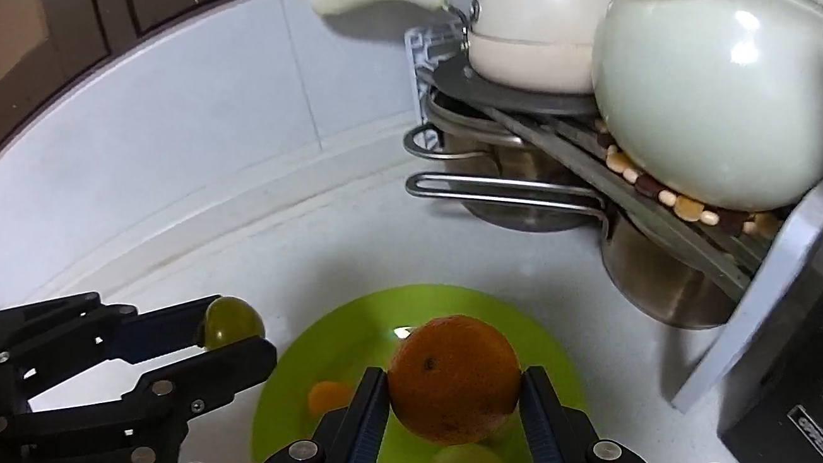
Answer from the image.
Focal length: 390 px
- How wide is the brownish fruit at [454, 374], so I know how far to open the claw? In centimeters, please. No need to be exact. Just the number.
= 4
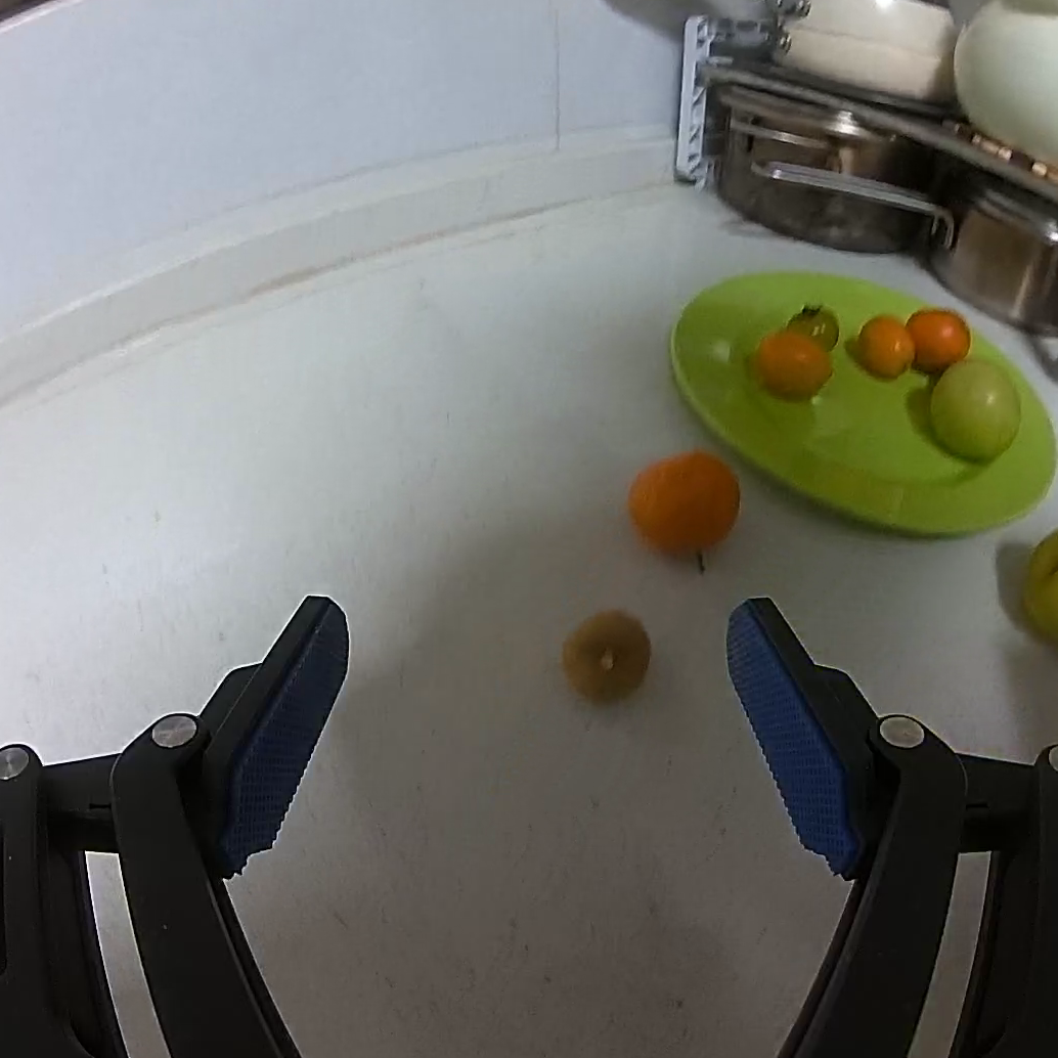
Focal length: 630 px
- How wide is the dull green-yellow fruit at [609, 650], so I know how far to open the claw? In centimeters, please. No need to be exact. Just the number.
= 3
